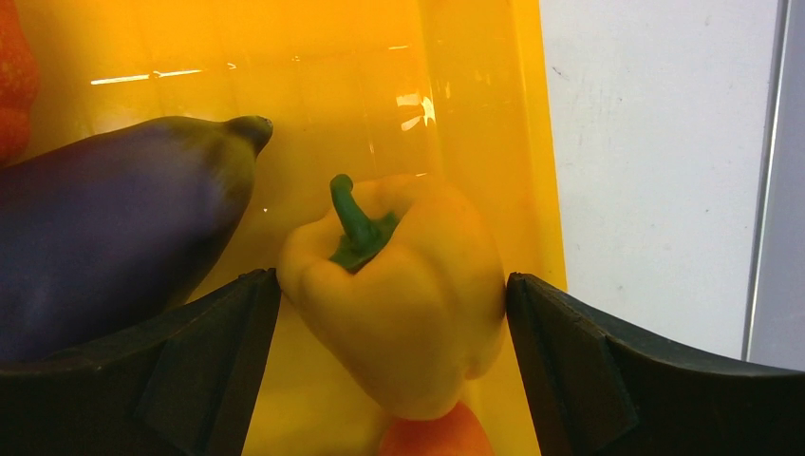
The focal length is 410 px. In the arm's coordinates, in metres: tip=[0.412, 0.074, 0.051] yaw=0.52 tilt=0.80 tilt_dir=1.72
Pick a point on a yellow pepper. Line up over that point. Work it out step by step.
Yellow pepper: pixel (408, 286)
Going straight down, the gripper lands at: (391, 277)
Gap right in the picture ≈ -0.006 m (measured parallel to the ground, though from here the point appears right of the landing spot)
Gap up in the picture ≈ 0.006 m (measured parallel to the ground, though from here the point appears below the landing spot)
Picture right, in the arm's axes = (cos(yaw), sin(yaw)) = (cos(0.52), sin(0.52)) = (0.868, 0.497)
Picture up, in the arm's axes = (-sin(yaw), cos(yaw)) = (-0.497, 0.868)
Move = gap right × picture right + gap up × picture up = -0.006 × (0.868, 0.497) + 0.006 × (-0.497, 0.868) = (-0.008, 0.002) m
New position = tip + move = (0.412, 0.074) + (-0.008, 0.002) = (0.404, 0.076) m
Distance to move = √((-0.008)² + 0.002²) = 0.008 m
Lined up to begin with (within 0.02 m)? 0.008 < 0.02, so yes
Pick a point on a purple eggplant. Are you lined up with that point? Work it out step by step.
Purple eggplant: pixel (104, 257)
Going straight down, the gripper lands at: (391, 277)
Gap right in the picture ≈ -0.082 m
Gap up in the picture ≈ 0.016 m
Picture right, in the arm's axes = (cos(yaw), sin(yaw)) = (cos(0.52), sin(0.52)) = (0.868, 0.497)
Picture up, in the arm's axes = (-sin(yaw), cos(yaw)) = (-0.497, 0.868)
Move = gap right × picture right + gap up × picture up = -0.082 × (0.868, 0.497) + 0.016 × (-0.497, 0.868) = (-0.079, -0.027) m
New position = tip + move = (0.412, 0.074) + (-0.079, -0.027) = (0.333, 0.047) m
Distance to move = √((-0.079)² + (-0.027)²) = 0.083 m
Lined up (within 0.02 m)? 0.083 ≥ 0.02, so no
